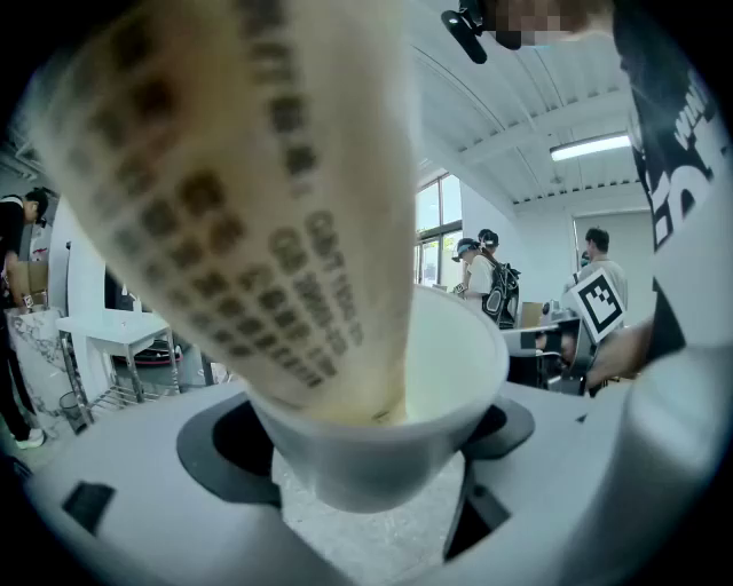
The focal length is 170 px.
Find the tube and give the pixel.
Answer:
(229, 195)

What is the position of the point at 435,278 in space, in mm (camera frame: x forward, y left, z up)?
(4899, -2056, 405)

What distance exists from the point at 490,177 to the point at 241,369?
129.80 inches

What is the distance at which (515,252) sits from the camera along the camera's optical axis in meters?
2.664

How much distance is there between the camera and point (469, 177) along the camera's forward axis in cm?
189.8

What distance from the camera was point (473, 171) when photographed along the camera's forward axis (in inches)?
71.97

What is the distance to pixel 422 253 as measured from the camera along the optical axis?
212.47 inches

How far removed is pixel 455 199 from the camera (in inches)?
163.40

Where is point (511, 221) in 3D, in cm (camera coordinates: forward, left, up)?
(267.6, -286.2, 140.4)

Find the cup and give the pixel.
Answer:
[459,378]

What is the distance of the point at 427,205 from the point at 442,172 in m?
1.146

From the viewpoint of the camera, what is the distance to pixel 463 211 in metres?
3.643

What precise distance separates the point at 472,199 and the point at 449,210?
0.996 metres

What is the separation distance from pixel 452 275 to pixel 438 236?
4.247 feet

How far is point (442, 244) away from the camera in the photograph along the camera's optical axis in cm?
465.0

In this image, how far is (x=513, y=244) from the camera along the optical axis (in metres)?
2.693
